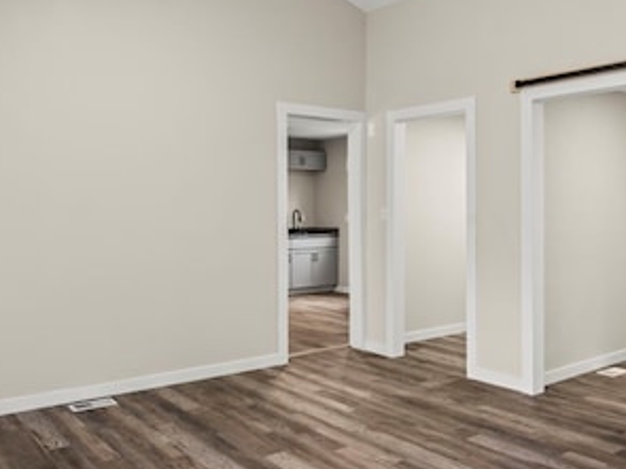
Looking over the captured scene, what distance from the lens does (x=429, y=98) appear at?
5.42m

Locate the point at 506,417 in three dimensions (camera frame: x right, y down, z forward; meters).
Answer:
(1.21, 1.14, 4.25)

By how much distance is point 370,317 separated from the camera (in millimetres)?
6075

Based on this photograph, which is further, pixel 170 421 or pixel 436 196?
pixel 436 196

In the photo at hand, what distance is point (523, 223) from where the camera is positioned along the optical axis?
4713 millimetres

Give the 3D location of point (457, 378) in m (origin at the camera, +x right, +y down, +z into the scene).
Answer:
(1.10, 1.11, 5.18)

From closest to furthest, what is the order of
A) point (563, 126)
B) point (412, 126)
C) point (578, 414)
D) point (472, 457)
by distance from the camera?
1. point (472, 457)
2. point (578, 414)
3. point (563, 126)
4. point (412, 126)

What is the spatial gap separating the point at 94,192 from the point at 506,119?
9.77 feet

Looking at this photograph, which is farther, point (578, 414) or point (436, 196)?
point (436, 196)

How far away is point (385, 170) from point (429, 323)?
1.76 meters

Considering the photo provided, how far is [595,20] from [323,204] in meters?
6.78

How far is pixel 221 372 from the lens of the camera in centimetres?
527

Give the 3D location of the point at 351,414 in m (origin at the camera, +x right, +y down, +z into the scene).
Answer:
(0.24, 1.15, 4.30)

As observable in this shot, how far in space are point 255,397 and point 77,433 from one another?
1.24m

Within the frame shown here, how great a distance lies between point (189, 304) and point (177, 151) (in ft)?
3.85

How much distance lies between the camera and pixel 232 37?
17.3 feet

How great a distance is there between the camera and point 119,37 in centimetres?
472

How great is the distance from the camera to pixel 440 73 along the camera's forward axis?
5313 millimetres

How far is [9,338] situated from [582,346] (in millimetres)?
4210

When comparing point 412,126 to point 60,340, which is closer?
point 60,340

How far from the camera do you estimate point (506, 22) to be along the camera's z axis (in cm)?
478

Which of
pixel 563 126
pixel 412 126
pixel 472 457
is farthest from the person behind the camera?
pixel 412 126

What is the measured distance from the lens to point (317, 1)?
5727 mm
